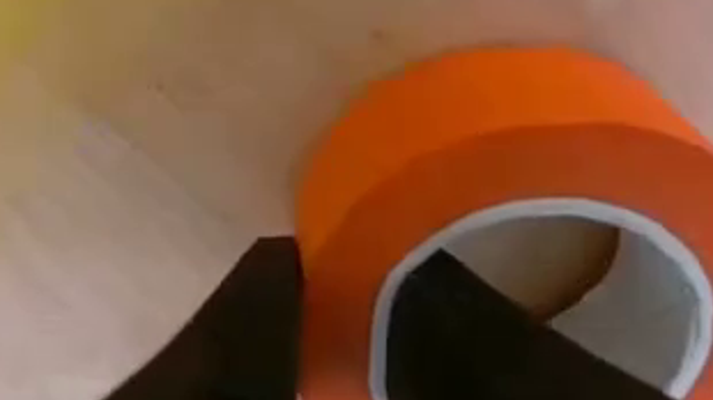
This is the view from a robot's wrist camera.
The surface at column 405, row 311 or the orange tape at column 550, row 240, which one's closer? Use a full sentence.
Of the surface at column 405, row 311 and the orange tape at column 550, row 240, the one nearer the lens is the surface at column 405, row 311.
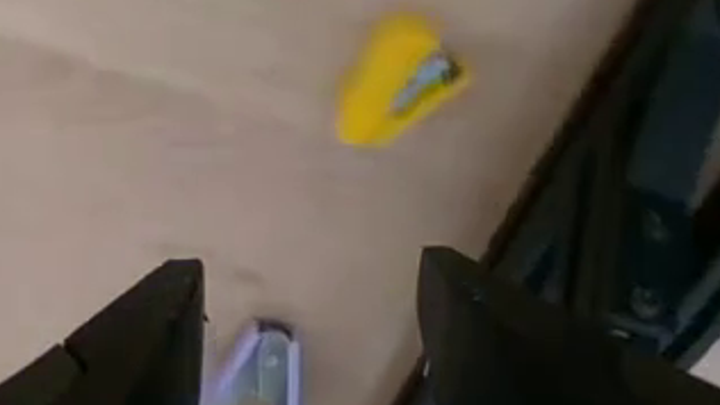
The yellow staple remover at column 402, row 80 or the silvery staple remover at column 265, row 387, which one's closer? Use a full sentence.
Of the yellow staple remover at column 402, row 80 and the silvery staple remover at column 265, row 387, the one nearer the lens is the yellow staple remover.
